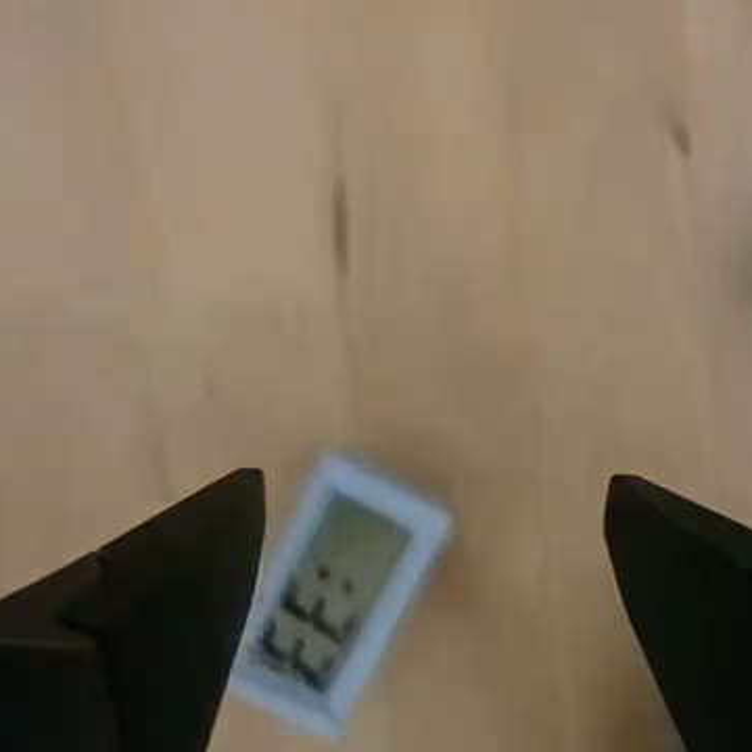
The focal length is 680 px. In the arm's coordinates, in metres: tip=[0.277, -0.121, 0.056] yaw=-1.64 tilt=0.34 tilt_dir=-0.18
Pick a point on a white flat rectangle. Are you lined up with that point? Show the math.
White flat rectangle: at (331, 596)
Going straight down, the gripper lands at: (399, 452)
Offset right in the picture ≈ -0.018 m
Offset up in the picture ≈ -0.033 m
Picture right, in the arm's axes = (cos(yaw), sin(yaw)) = (cos(-1.64), sin(-1.64)) = (-0.069, -0.998)
Picture up, in the arm's axes = (-sin(yaw), cos(yaw)) = (0.998, -0.069)
Move = offset right × picture right + offset up × picture up = -0.018 × (-0.069, -0.998) + (-0.033) × (0.998, -0.069) = (-0.032, 0.020) m
Goal = tip + move = (0.277, -0.121) + (-0.032, 0.020) = (0.245, -0.101) m
Length of the move = √((-0.032)² + 0.020²) = 0.038 m
Lined up (within 0.02 m)? 0.038 ≥ 0.02, so no
